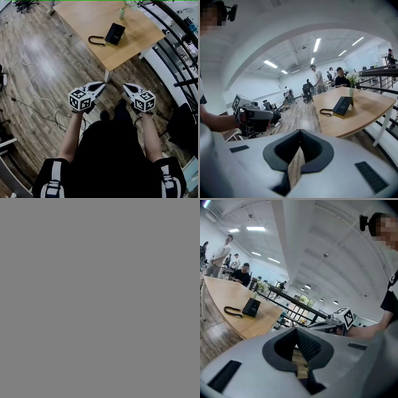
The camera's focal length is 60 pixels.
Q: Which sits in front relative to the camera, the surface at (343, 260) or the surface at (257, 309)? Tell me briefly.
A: The surface at (257, 309), it seems.
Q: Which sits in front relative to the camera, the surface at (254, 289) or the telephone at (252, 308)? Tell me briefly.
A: The telephone at (252, 308), it seems.
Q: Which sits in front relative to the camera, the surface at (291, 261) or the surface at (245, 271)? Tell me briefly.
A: The surface at (245, 271), it seems.
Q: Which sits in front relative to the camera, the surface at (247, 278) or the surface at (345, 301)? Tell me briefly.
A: The surface at (247, 278), it seems.
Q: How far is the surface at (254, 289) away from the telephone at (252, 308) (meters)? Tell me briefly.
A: It's about 0.82 m.
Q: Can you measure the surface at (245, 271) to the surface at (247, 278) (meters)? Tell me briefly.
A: Just about 0.23 m.
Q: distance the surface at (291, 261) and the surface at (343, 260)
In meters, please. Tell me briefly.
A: I get 2.45 m.
